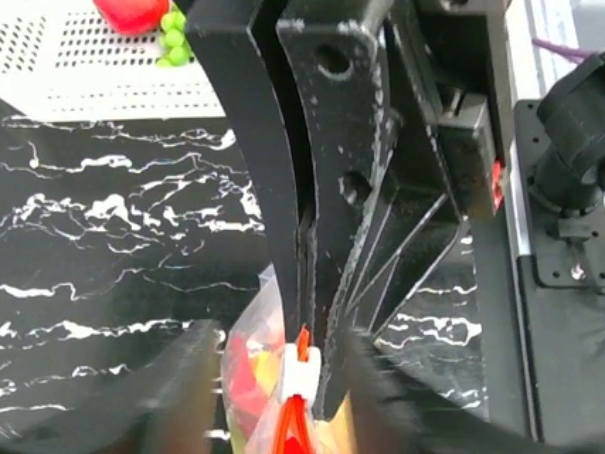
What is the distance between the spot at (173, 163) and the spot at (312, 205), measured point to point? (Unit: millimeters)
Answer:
433 mm
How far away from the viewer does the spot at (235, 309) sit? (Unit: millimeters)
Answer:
490 mm
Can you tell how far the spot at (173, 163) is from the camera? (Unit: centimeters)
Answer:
56.0 cm
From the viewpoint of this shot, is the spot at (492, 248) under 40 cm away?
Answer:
No
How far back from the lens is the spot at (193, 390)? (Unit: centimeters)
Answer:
9.8 cm
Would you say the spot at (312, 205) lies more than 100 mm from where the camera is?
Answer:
Yes
